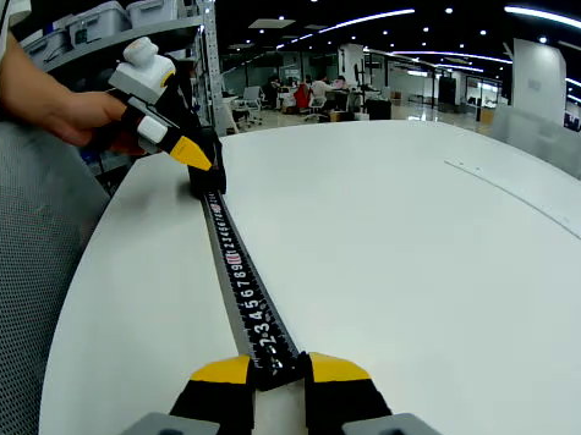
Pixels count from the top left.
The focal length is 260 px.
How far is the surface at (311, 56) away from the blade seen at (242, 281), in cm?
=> 662.4
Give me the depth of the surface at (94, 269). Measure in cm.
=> 19.2
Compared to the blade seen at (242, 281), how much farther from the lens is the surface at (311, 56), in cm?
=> 526.6
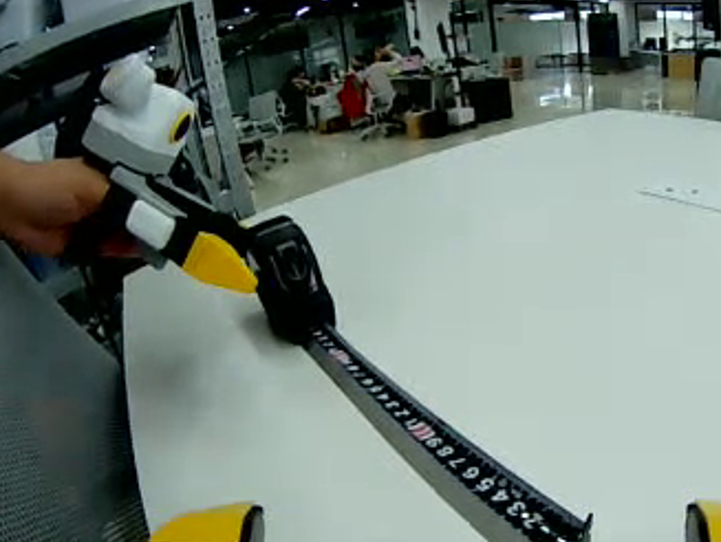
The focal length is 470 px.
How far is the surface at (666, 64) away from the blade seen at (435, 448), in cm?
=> 631.0
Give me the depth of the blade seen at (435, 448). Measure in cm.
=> 21.2
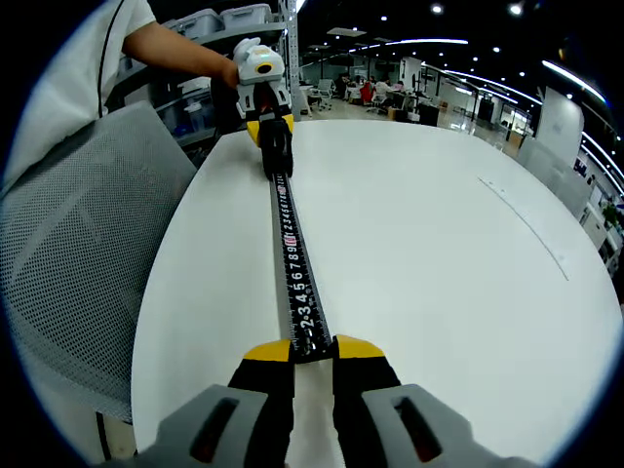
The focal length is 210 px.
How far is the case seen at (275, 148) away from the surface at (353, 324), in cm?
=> 24.1
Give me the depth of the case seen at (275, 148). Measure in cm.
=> 26.4
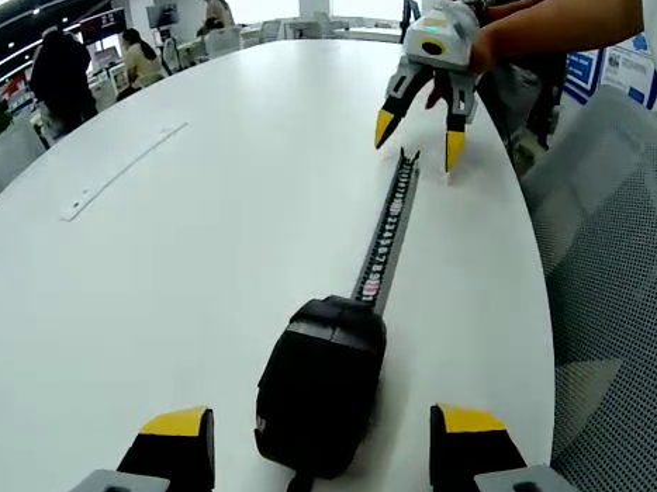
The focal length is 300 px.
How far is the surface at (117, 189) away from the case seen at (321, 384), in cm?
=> 41.3
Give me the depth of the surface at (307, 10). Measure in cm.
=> 400.3
